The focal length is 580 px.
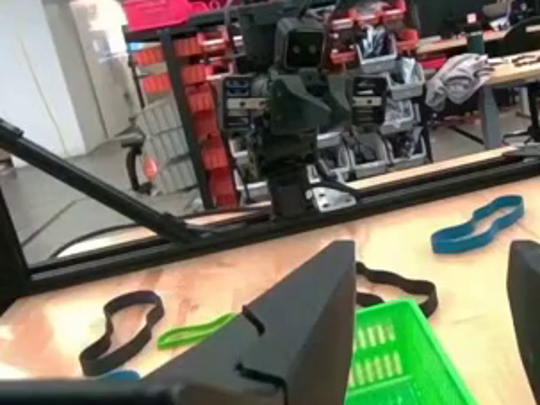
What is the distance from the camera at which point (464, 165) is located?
2.698 feet

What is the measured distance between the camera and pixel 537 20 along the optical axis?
2.994 metres

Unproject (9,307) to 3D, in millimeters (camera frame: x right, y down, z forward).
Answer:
(-305, 124, 762)

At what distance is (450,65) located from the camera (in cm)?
228.4

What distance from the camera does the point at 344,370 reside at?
0.306 ft

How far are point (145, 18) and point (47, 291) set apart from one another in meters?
1.944

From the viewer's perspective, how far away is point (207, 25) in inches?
96.97

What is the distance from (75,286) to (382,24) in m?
1.787

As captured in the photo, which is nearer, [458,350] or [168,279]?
[458,350]

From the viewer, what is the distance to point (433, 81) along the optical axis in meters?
2.226

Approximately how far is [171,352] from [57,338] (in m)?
0.157

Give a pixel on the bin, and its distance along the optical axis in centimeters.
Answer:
(407,393), 39.8 centimeters

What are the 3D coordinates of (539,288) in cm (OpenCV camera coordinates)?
(4.1, 1.3, 8.4)

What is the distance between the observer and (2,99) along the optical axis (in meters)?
5.334

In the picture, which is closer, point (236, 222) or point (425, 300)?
point (425, 300)

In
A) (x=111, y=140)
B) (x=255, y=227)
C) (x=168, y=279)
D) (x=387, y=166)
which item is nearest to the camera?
(x=168, y=279)

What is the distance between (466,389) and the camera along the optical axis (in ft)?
0.979

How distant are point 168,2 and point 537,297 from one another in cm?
257.2
